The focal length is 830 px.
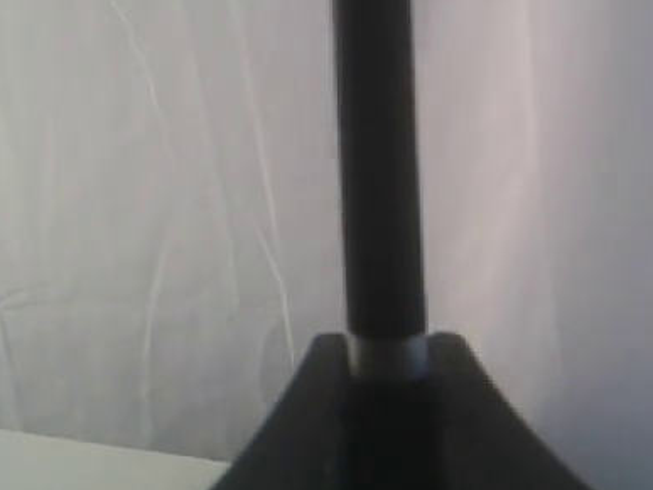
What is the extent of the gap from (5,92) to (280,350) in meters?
0.333

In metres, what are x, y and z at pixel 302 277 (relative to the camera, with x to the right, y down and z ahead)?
(-0.018, 0.024, 0.629)

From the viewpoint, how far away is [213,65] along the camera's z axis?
2.023 ft

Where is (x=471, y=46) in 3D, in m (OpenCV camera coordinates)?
(0.090, -0.123, 0.506)

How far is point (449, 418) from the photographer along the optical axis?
3.64 inches

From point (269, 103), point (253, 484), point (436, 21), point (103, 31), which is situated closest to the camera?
point (253, 484)

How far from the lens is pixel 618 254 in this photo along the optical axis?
49.3cm

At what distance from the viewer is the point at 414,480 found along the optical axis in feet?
0.319

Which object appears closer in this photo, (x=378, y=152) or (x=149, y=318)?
(x=378, y=152)

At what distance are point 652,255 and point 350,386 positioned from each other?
42.4 centimetres

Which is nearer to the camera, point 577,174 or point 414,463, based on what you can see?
point 414,463

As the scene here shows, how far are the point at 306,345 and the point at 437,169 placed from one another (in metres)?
0.184

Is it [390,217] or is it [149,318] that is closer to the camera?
[390,217]

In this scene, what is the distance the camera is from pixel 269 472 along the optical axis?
0.084 m

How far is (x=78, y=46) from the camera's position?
67.9 centimetres

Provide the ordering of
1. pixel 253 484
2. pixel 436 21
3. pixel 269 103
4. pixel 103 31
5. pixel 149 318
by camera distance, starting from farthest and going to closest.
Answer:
pixel 149 318 > pixel 103 31 > pixel 269 103 > pixel 436 21 > pixel 253 484

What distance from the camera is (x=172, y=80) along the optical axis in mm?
640

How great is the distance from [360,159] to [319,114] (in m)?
0.497

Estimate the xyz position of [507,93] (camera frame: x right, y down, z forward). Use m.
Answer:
(0.111, -0.093, 0.501)

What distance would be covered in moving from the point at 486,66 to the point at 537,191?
0.274 ft

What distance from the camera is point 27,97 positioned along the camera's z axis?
0.724 meters

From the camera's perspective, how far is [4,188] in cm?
77.1

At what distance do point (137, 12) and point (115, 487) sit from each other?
34.4 centimetres
